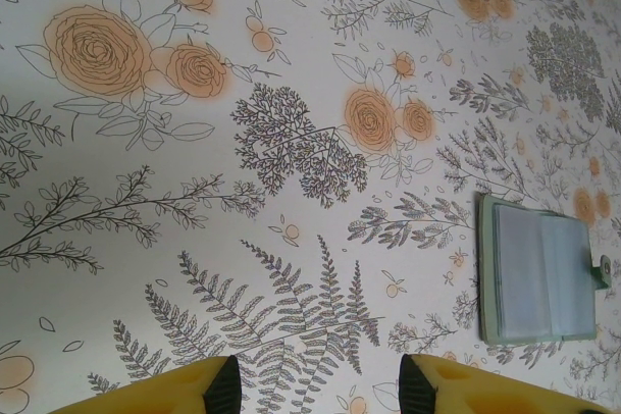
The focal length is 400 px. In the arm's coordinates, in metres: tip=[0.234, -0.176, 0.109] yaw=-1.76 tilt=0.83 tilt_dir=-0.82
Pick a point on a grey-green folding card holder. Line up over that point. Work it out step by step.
Grey-green folding card holder: at (539, 281)
Spot straight below the gripper: (201, 342)
Error right in the image ≈ 0.249 m
Error up in the image ≈ 0.029 m
Image right, in the arm's axes = (cos(yaw), sin(yaw)) = (cos(-1.76), sin(-1.76)) = (-0.188, -0.982)
Image up, in the arm's axes = (-sin(yaw), cos(yaw)) = (0.982, -0.188)
Move = error right × image right + error up × image up = 0.249 × (-0.188, -0.982) + 0.029 × (0.982, -0.188) = (-0.018, -0.250) m
Target = tip + move = (0.234, -0.176) + (-0.018, -0.250) = (0.216, -0.426) m
Distance to move = √((-0.018)² + (-0.250)²) = 0.251 m
Lined up before the move (within 0.02 m)? 0.251 ≥ 0.02, so no
